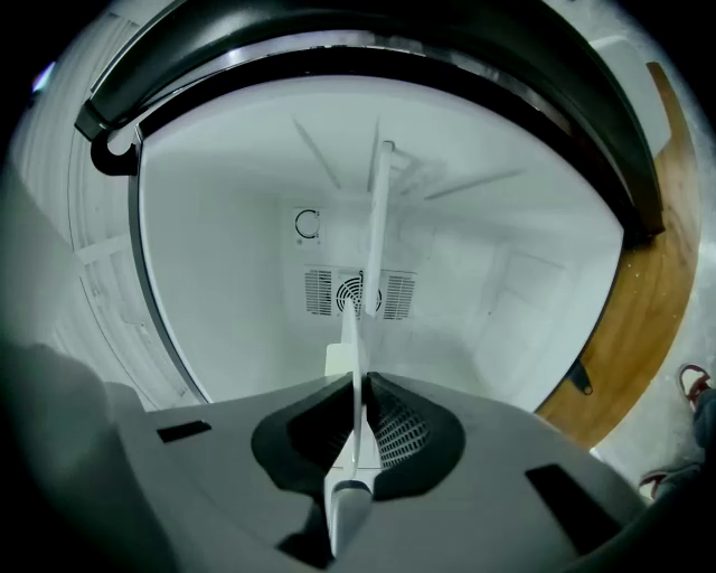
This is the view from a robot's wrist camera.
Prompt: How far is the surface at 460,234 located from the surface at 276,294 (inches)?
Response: Around 14.0 in, point to point.

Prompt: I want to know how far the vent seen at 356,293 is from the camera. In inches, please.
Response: Around 12.6 in.

